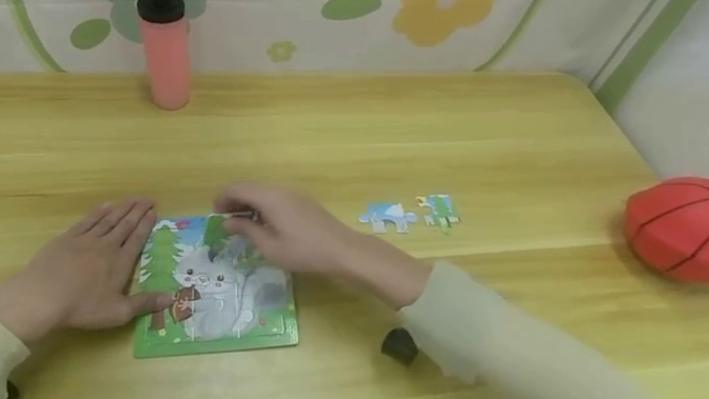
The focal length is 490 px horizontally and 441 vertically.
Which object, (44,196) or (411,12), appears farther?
(411,12)

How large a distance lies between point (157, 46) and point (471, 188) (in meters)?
0.42

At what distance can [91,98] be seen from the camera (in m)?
0.57

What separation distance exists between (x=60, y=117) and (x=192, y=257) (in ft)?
0.84

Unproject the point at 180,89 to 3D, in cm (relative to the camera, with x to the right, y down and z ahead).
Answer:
(-21.3, -14.8, 56.7)

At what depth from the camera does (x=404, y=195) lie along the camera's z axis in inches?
23.78

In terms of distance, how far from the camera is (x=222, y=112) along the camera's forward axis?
602mm

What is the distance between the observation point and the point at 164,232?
0.50m

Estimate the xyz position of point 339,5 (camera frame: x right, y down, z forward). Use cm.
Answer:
(-1.7, -27.5, 60.0)

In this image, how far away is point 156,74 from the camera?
0.54 metres

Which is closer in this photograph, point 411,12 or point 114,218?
point 114,218

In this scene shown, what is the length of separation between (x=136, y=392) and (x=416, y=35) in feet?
1.88

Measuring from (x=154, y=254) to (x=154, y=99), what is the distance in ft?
0.74

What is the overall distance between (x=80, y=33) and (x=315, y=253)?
1.434 feet

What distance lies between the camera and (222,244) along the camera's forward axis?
1.564ft

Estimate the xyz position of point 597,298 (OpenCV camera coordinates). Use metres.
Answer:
(0.256, 0.113, 0.591)

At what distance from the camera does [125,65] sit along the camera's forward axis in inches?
24.12

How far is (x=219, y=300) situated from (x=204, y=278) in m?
0.03

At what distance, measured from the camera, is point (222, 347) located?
46.2 cm

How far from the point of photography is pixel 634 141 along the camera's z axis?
0.75 metres
